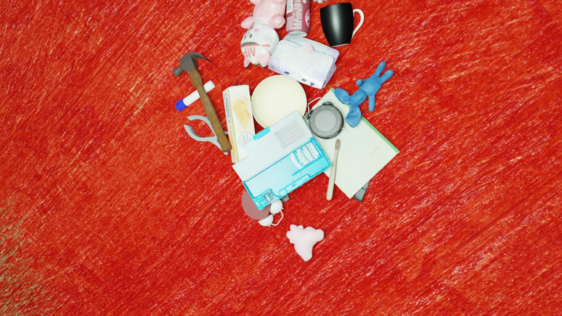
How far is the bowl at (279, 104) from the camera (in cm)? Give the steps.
Edges: (251, 101), (307, 101)
Physical size ≈ 15.3 cm
Size in the image = 307 - 251 = 56 px
Focal length ≈ 400 px
Depth = focal length * physical size / size in the image = 400 * 15.3 / 56 = 109.3 cm
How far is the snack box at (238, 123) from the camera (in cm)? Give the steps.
Edges: (234, 86), (245, 157)
Physical size ≈ 19.9 cm
Size in the image = sqrt((245 - 234)^2 + (157 - 86)^2) = 72 px
Depth = focal length * physical size / size in the image = 400 * 19.9 / 72 = 110.6 cm
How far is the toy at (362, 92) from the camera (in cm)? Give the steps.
Edges: (341, 102), (393, 71)
Physical size ≈ 15.8 cm
Size in the image = sqrt((393 - 341)^2 + (102 - 71)^2) = 61 px
Depth = focal length * physical size / size in the image = 400 * 15.8 / 61 = 103.6 cm
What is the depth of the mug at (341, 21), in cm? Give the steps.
Edges: (341, 3), (341, 45)
Physical size ≈ 11.3 cm
Size in the image = 45 - 3 = 42 px
Depth = focal length * physical size / size in the image = 400 * 11.3 / 42 = 107.6 cm
